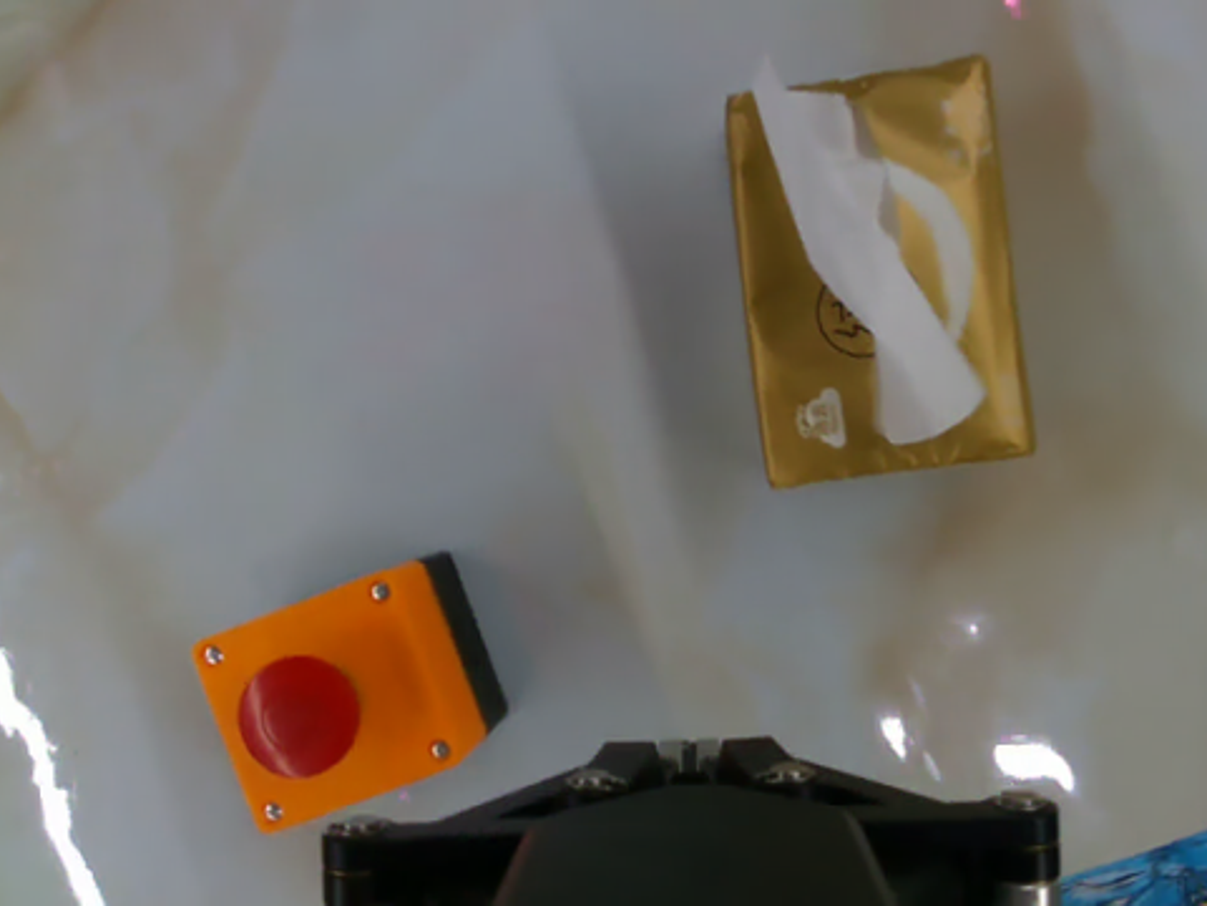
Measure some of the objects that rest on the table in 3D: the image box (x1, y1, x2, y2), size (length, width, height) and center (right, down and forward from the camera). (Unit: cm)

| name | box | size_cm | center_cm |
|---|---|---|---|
| orange emergency stop button | [191, 554, 508, 833] | [8.4, 7.1, 8.6] | [-8.9, 8.5, 42.2] |

